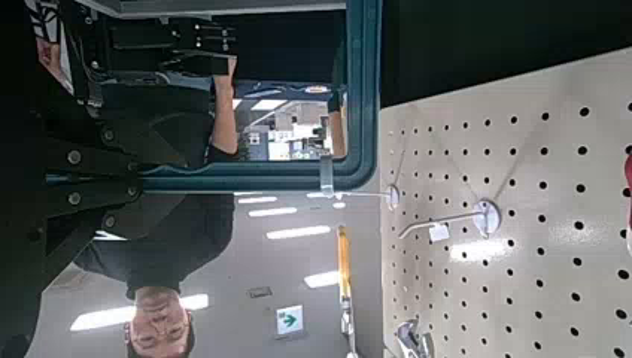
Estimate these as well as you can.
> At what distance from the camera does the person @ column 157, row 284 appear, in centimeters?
113.0 cm
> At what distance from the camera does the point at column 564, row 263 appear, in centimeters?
26.0 cm
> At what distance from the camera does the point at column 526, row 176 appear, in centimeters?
28.5 cm
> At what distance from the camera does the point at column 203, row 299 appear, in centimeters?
318.3 cm
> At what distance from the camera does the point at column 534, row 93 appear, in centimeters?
27.4 cm
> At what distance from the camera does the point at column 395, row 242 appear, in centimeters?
49.1 cm
